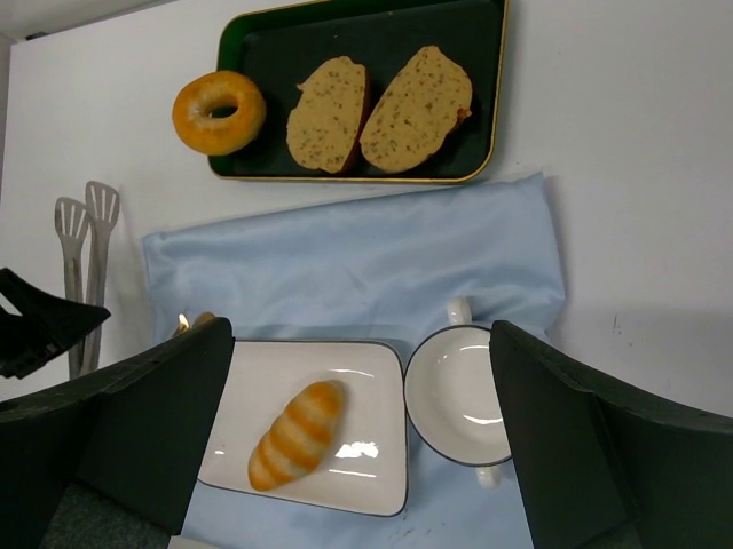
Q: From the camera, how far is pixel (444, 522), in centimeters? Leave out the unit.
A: 39.2
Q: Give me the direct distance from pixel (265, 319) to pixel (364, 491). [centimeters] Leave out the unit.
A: 19.7
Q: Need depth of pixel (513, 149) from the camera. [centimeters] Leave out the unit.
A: 38.3
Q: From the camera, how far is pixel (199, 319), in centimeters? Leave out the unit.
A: 51.8
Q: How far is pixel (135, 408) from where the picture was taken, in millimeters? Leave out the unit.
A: 94
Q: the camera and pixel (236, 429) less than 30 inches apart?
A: yes
